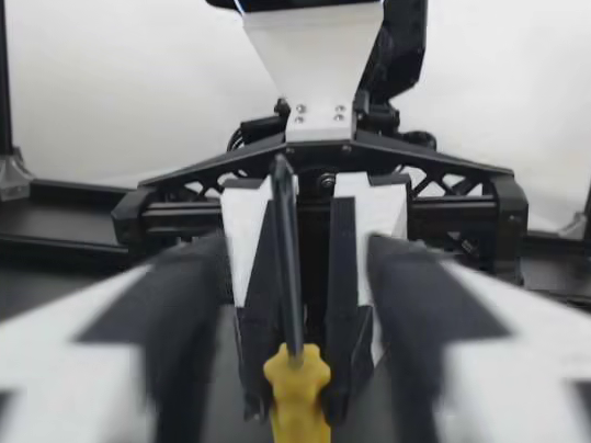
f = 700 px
Q: Give the depth of the spot at pixel <351, 442> relative to the camera. Report lengths in mm. A rough figure will do.
A: Approximately 485 millimetres.
Q: Give the depth of the spot at pixel <489, 35> relative to the camera. Report lengths in mm. A rough figure will do.
A: Approximately 830 millimetres.
Q: Give the depth of the spot at pixel <45, 0> relative to the camera. Report lengths in mm. A rough figure will do.
A: Approximately 819 millimetres.
Q: Give the depth of the spot at pixel <557, 148> relative to the camera. Report lengths in mm. A rough figure will do.
A: Approximately 846 millimetres.
